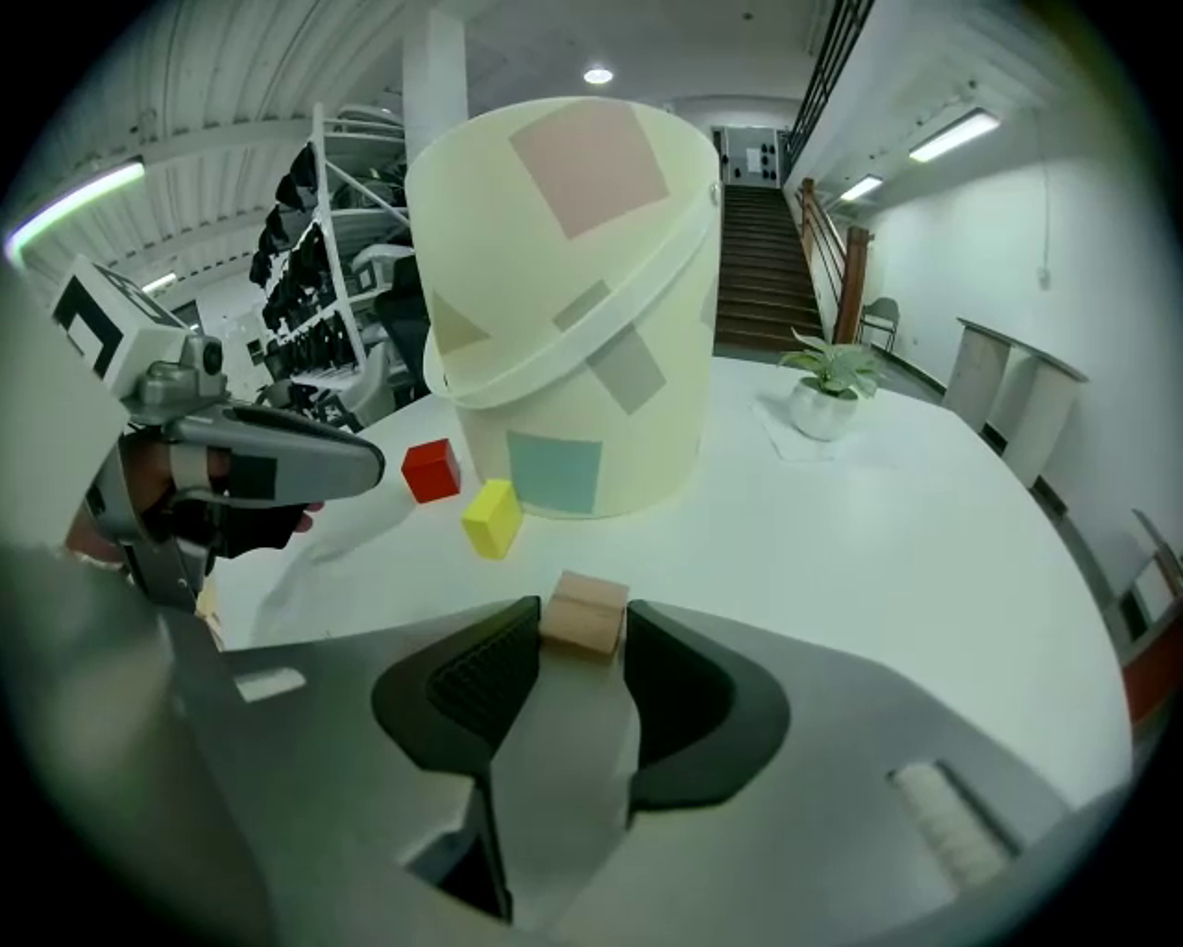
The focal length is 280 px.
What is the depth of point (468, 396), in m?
0.119
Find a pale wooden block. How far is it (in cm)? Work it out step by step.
Pixel: (586, 613)
Endpoints: (576, 646), (593, 577)
Size in the image = √((593 - 576)² + (646 - 577)²) = 71 px
True size ≈ 2.7 cm
Depth = focal length × true size / size in the image = 280 × 2.7 / 71 = 10.6 cm
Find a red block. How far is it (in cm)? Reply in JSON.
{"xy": [429, 470], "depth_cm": 16.2}
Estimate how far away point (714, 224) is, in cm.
9.2
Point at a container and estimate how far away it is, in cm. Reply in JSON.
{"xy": [562, 306], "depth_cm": 9.0}
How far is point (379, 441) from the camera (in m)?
0.260
